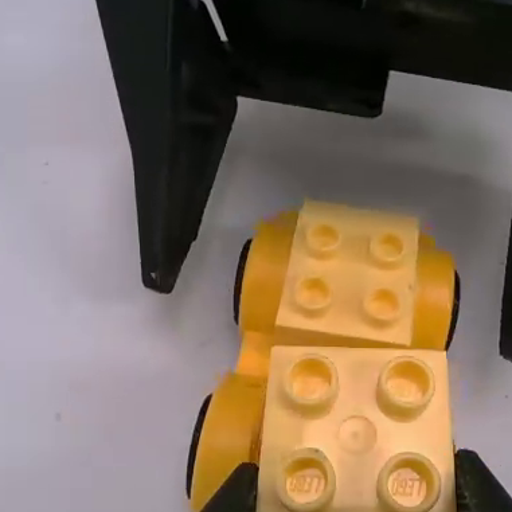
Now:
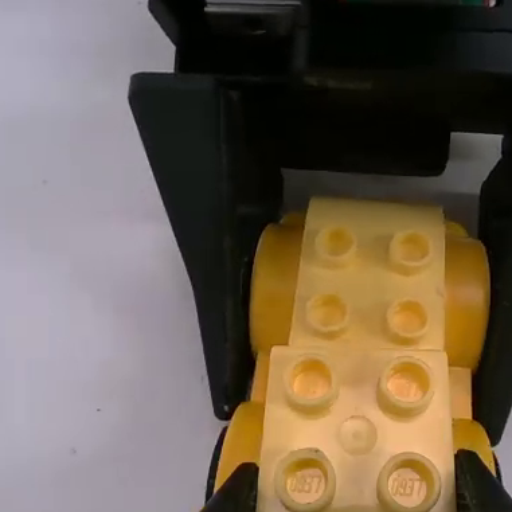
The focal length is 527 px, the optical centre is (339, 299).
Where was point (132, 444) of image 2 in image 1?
[122, 413]
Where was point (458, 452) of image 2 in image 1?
on the gripper
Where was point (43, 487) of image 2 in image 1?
[35, 448]
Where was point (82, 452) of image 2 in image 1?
[74, 418]
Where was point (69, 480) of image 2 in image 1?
[60, 443]
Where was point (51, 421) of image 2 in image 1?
[46, 389]
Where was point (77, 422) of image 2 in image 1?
[71, 391]
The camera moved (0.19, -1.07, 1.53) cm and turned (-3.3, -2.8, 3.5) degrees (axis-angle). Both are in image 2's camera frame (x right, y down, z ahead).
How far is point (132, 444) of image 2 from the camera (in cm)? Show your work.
Match in image 1: (122, 413)
Lens distortion: small
With the camera's turn undone = (122, 413) rotated by (3.3, 2.8, -3.5) degrees = (160, 392)
Disparity in y = 392 - 444 = -52 px
Pixels from centre = 392 - 299 = 93 px
Depth = (focal length * move down - pixels from centre * move ahead) / disparity = (527 * (-1.07) - 93 * 1.53) / (-52) = (-563.89 - 142.29) / (-52) = -706.18 / (-52) = 13.6 cm
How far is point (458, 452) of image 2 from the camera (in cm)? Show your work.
Match in image 1: it moves with the camera, so can't triangulate
Depth by eye ≈ 9.3 cm
